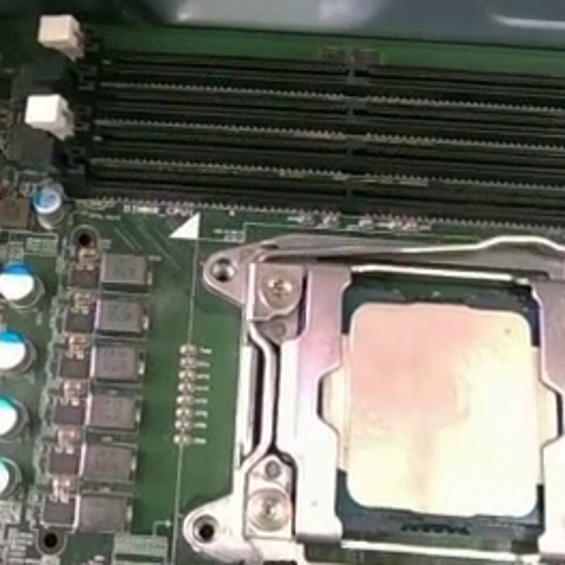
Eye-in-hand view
When adding a border on one side to centre the cpu, which side gets the border, right or left?
(A) right
(B) left
-> A
With columns numbered from the left edge, is the column shift that would bring the cpu to the centre positive or negative?
(A) negative
(B) positive
-> A
